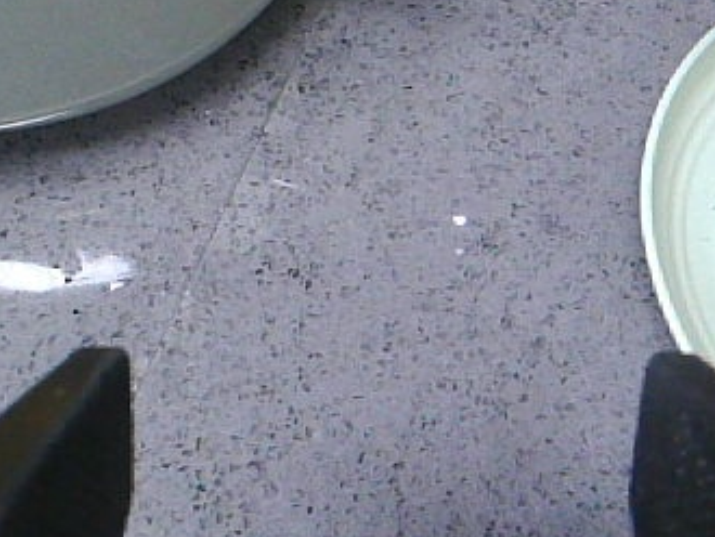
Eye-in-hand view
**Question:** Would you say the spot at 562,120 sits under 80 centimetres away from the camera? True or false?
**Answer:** True.

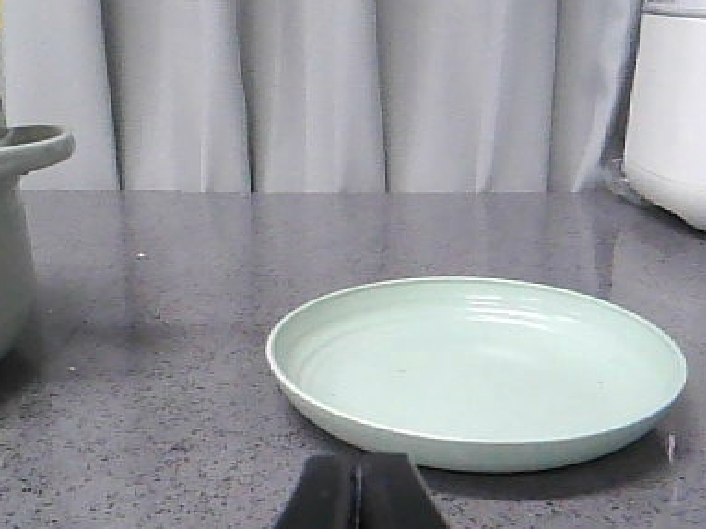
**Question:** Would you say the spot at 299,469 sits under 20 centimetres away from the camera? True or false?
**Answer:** False.

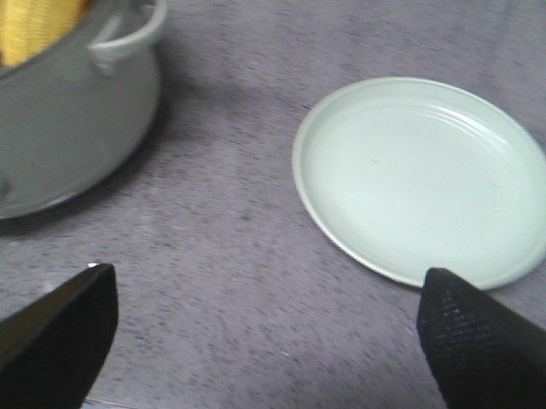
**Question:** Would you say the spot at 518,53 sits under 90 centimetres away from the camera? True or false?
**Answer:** True.

